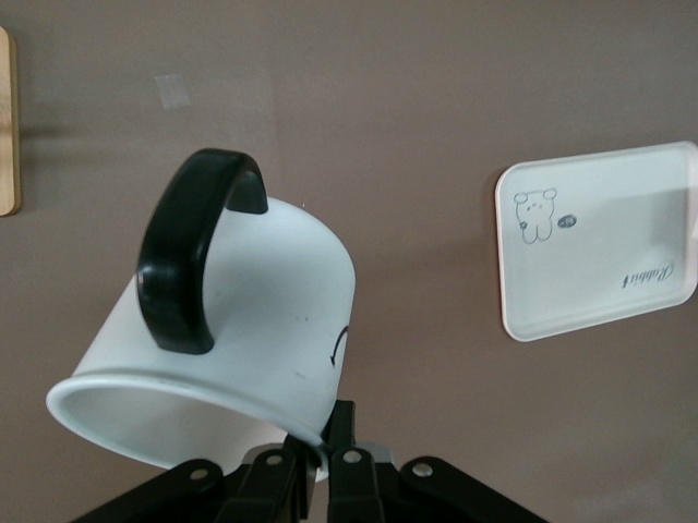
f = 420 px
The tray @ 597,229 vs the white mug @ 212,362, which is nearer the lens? The white mug
